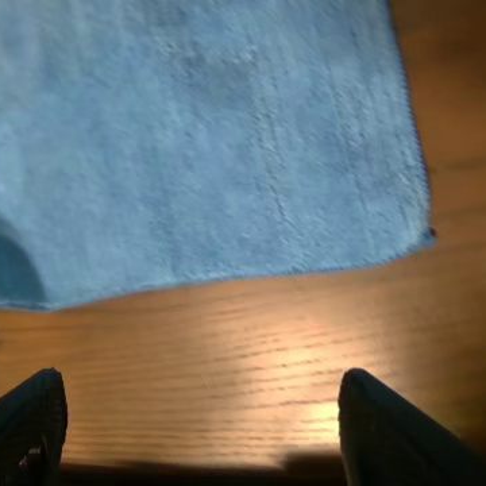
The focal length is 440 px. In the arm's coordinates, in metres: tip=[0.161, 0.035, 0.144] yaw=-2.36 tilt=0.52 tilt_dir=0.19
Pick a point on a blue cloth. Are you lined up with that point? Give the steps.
Blue cloth: at (188, 135)
Spot straight below the gripper: (322, 268)
Offset right in the image ≈ -0.080 m
Offset up in the image ≈ 0.071 m
Image right, in the arm's axes = (cos(yaw), sin(yaw)) = (cos(-2.36), sin(-2.36)) = (-0.710, -0.704)
Image up, in the arm's axes = (-sin(yaw), cos(yaw)) = (0.704, -0.710)
Move = offset right × image right + offset up × image up = -0.080 × (-0.710, -0.704) + 0.071 × (0.704, -0.710) = (0.107, 0.006) m
New position = tip + move = (0.161, 0.035) + (0.107, 0.006) = (0.268, 0.041) m
Distance to move = √(0.107² + 0.006²) = 0.107 m
Lined up (within 0.02 m)? 0.107 ≥ 0.02, so no
